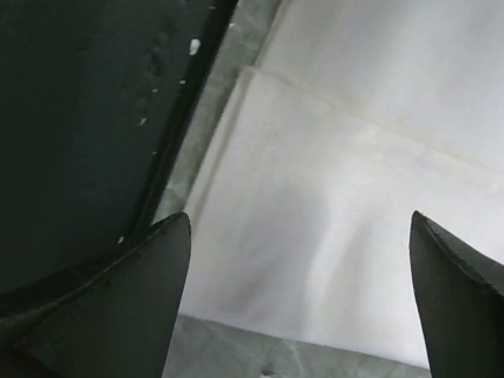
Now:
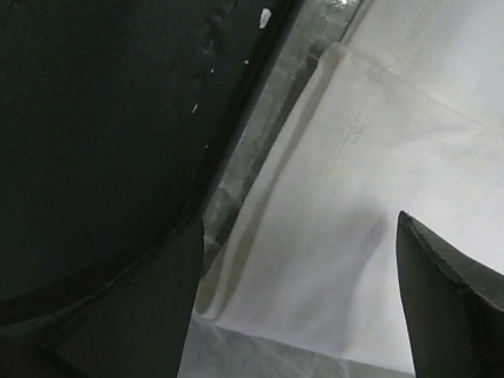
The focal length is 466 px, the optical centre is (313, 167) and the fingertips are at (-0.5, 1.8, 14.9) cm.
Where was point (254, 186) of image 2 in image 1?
[194, 185]
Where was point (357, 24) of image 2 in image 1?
[265, 50]
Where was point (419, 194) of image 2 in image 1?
[336, 187]
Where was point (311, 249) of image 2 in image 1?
[248, 239]
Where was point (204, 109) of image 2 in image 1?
[150, 122]
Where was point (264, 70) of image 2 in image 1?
[200, 88]
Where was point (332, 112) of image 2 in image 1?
[251, 121]
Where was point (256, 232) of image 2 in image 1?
[198, 224]
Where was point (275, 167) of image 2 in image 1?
[210, 168]
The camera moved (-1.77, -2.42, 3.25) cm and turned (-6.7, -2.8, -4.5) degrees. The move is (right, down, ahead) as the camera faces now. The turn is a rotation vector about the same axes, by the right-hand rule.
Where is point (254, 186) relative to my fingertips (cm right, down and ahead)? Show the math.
In image 1: (194, 185)
Lens distortion: small
Without the rotation = (194, 185) rotated by (6.7, 2.8, 4.5) degrees = (219, 122)
Shift in y = 122 - 186 = -64 px
Pixels from centre = 122 - 167 = -45 px
Depth = (focal length × move down - pixels from centre × move ahead) / shift = (466 × (-2.42) - (-45) × 3.25) / (-64) = (-1127.72 - (-146.25)) / (-64) = -981.47 / (-64) = 15.3 cm
Right of the camera = (x - centre x) × depth / focal length = (254 - 313) × 15.3 / 466 = -1.9 cm
Down from the camera = (y - centre y) × depth / focal length = (186 - 167) × 15.3 / 466 = 0.6 cm
Offset = (right, down, depth) - fingertips = (-1.9, 0.6, 15.3) - (-0.5, 1.8, 14.9) = (-1.4, -1.2, 0.4) cm
If I closed now, would that point be between the fingertips? maybe
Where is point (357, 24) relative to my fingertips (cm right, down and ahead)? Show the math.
In image 1: (265, 50)
Lens distortion: small
Without the rotation = (265, 50) rotated by (6.7, 2.8, 4.5) degrees = (298, -12)
Shift in x = 298 - 357 = -59 px
Pixels from centre = 298 - 313 = -15 px
Depth = (focal length × move right - pixels from centre × move ahead) / shift = (466 × (-1.77) - (-15) × 3.25) / (-59) = (-824.82 - (-48.75)) / (-59) = -776.07 / (-59) = 13.2 cm
Right of the camera = (x - centre x) × depth / focal length = (357 - 313) × 13.2 / 466 = 1.2 cm
Down from the camera = (y - centre y) × depth / focal length = (24 - 167) × 13.2 / 466 = -4.1 cm
Offset = (right, down, depth) - fingertips = (1.2, -4.1, 13.2) - (-0.5, 1.8, 14.9) = (1.7, -5.9, -1.7) cm
If I closed now, would that point be between the fingertips? no
